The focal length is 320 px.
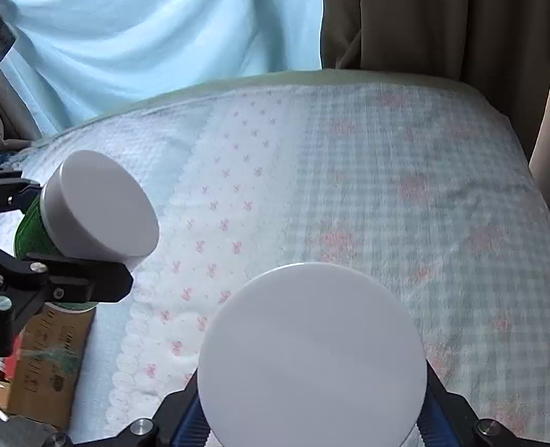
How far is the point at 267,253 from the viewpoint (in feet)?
1.087

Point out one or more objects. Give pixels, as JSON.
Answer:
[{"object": "cardboard box", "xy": [37, 367]}, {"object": "light blue cloth", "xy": [156, 4]}]

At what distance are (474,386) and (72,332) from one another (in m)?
0.416

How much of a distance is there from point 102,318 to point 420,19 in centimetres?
70.3

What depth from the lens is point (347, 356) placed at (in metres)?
0.069

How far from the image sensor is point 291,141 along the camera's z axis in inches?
17.37

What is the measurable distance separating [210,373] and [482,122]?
1.718 feet

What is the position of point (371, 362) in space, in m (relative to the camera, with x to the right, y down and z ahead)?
(0.023, 0.032, 0.067)

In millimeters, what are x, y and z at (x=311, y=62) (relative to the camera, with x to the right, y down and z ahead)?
(84, -446, 788)

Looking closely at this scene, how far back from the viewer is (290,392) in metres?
0.067

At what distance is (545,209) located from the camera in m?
0.305

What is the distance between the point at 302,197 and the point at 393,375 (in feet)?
1.022

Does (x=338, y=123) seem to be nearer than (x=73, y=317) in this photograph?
No

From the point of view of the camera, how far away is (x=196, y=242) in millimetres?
365

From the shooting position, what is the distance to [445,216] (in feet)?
1.015

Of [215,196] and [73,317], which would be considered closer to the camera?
[73,317]

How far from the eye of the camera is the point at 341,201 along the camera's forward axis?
351 millimetres

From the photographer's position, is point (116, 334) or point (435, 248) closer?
point (435, 248)
